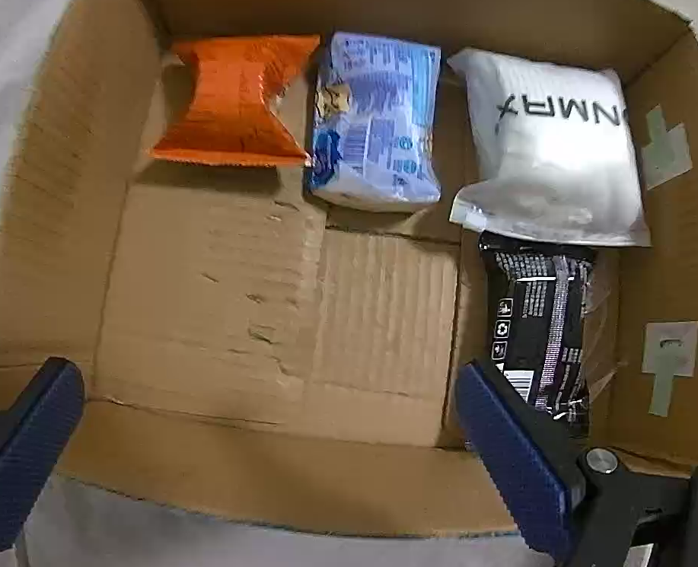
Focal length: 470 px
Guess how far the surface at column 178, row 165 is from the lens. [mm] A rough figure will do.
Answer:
Approx. 250 millimetres.
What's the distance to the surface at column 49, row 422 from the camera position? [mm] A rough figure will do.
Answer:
Approx. 84 millimetres.
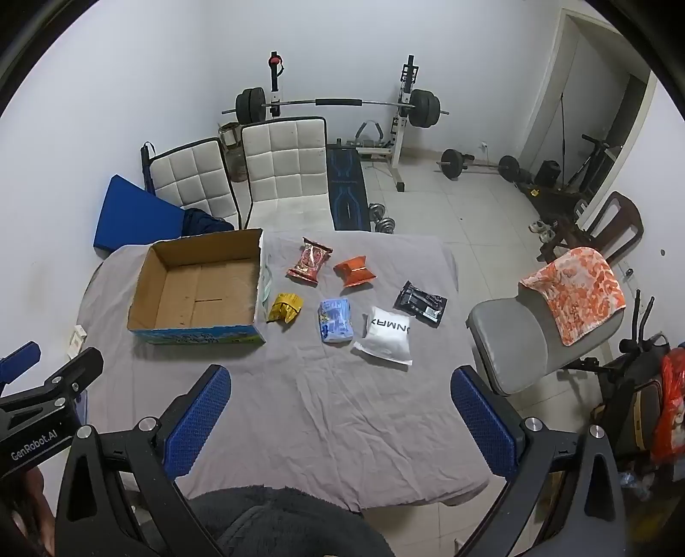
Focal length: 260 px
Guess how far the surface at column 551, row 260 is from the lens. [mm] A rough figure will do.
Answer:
Approx. 1685 millimetres.
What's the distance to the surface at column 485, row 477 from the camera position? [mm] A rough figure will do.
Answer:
Approx. 404 millimetres.
